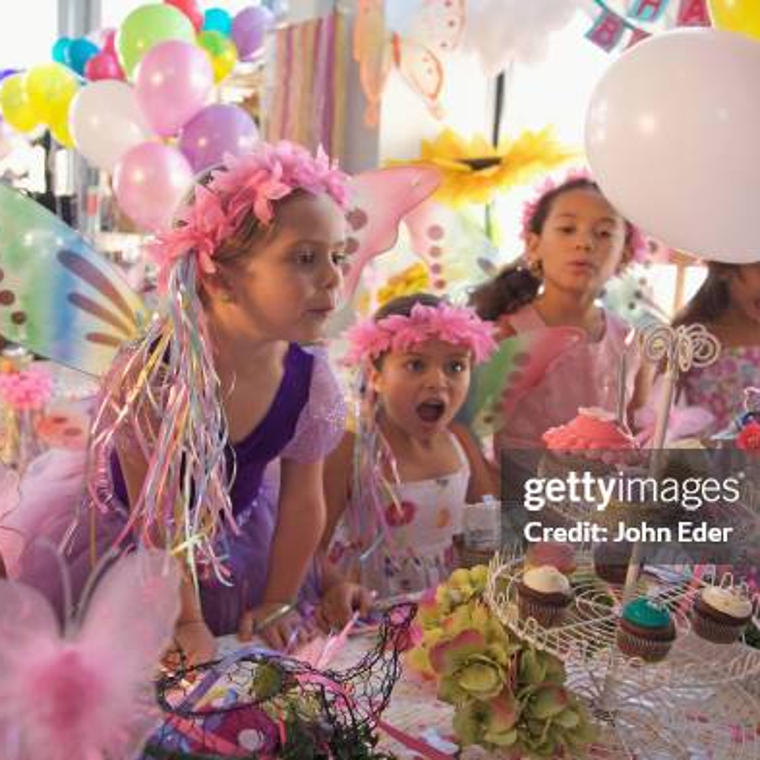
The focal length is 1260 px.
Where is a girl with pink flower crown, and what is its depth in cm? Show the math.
Position in the image: (233, 399)
Endpoints: (194, 654), (267, 147)
Span in the image = √((267 - 194)² + (654 - 147)²) = 512 px
Real span ≈ 65.3 cm
Depth = focal length × real span / span in the image = 1260 × 65.3 / 512 = 160.7 cm
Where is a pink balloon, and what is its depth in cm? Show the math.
Position in the image: (173, 86)
Endpoints: (159, 134), (184, 43)
Span in the image = √((184 - 159)² + (134 - 43)²) = 94 px
Real span ≈ 24.9 cm
Depth = focal length × real span / span in the image = 1260 × 24.9 / 94 = 333.8 cm
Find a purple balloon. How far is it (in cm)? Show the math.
Position in the image: (217, 136)
Endpoints: (182, 151), (252, 120)
Span in the image = √((252 - 182)² + (151 - 120)²) = 77 px
Real span ≈ 20.1 cm
Depth = focal length × real span / span in the image = 1260 × 20.1 / 77 = 328.9 cm
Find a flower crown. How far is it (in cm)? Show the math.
Position in the image: (246, 198)
Endpoints: (149, 252), (325, 155)
Span in the image = √((325 - 149)² + (252 - 155)²) = 201 px
Real span ≈ 25.2 cm
Depth = focal length × real span / span in the image = 1260 × 25.2 / 201 = 158.0 cm
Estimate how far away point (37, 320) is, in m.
1.822
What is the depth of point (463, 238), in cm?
290.0
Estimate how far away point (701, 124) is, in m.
1.615
